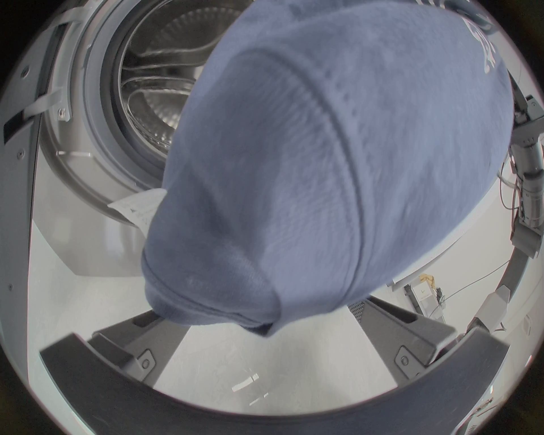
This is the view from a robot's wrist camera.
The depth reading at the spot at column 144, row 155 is 15.8 cm.
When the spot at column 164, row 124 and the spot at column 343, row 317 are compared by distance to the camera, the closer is the spot at column 164, row 124.
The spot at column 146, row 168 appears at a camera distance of 14.4 cm.
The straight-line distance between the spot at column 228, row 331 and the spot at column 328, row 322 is 48.0 cm.
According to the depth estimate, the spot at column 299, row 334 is 46.4 cm from the camera.
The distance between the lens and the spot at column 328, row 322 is 57.6 cm.
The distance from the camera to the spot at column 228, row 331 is 35.3 cm.
